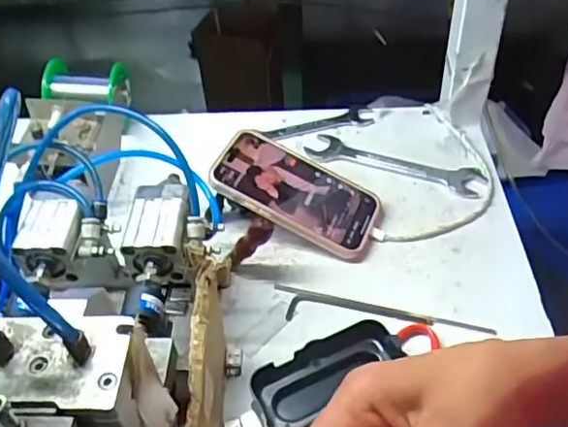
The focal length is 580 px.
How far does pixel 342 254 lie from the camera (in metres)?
0.503

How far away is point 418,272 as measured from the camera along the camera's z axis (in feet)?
1.617

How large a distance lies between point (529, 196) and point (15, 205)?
84.6 cm

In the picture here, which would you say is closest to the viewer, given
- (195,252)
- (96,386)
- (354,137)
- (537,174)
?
(96,386)

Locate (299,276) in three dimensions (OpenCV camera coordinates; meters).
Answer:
(0.014, 0.053, 0.498)

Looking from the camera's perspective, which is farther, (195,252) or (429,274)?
(429,274)

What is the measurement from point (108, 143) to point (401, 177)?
1.051 ft

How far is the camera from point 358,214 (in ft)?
1.715

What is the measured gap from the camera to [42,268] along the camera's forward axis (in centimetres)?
41.0

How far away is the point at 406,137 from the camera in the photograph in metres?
0.617

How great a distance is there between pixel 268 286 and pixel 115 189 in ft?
0.676

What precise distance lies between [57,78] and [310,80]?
0.814m

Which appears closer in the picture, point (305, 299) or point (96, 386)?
point (96, 386)

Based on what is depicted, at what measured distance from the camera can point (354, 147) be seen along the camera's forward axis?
2.013 ft

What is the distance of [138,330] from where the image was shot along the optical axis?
0.250 meters

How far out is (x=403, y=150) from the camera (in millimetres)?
596

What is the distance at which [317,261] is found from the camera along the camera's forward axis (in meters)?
0.507

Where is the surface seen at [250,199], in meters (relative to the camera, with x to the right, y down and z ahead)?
(-0.029, -0.012, 0.499)

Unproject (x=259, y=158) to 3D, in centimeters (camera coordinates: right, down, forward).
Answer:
(-2.2, -5.0, 52.7)

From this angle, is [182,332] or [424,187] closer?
[182,332]

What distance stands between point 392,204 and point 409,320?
0.418 feet

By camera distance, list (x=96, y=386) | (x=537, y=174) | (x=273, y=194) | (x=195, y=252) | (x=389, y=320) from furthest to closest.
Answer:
(x=537, y=174) > (x=273, y=194) > (x=389, y=320) > (x=195, y=252) > (x=96, y=386)

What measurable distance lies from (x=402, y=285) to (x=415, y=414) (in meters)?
0.245
